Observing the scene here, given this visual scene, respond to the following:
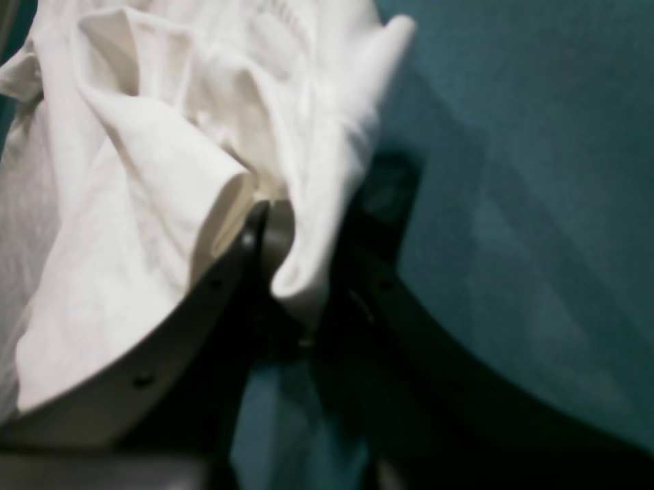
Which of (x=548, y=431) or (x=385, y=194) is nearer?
(x=548, y=431)

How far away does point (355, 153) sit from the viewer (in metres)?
0.094

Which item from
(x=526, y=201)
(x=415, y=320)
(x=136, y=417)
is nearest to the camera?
(x=136, y=417)

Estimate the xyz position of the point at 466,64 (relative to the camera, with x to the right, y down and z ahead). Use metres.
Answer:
(0.042, -0.055, 0.117)

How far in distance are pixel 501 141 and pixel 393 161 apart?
3.2 centimetres

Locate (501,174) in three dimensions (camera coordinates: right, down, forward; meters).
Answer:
(0.048, -0.020, 0.107)

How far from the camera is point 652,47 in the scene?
9.1 cm

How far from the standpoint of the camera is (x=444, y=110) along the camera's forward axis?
119mm

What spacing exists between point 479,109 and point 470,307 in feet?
0.190

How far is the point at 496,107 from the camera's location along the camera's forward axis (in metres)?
0.111

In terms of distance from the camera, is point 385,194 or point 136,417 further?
point 385,194

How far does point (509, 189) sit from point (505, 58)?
0.039 m

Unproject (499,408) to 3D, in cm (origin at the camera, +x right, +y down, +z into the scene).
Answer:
(2.4, 2.2, 5.3)

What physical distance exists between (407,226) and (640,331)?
0.061 meters

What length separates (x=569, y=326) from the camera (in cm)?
9.4

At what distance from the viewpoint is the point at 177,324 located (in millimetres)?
67

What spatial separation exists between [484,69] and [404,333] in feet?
0.288

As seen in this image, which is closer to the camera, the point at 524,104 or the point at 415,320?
the point at 415,320

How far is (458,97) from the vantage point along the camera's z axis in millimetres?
117

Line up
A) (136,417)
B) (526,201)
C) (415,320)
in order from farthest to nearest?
(526,201)
(415,320)
(136,417)

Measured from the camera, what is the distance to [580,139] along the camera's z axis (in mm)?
98

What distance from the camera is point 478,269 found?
10.7cm

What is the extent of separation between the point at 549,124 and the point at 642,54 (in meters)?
0.023
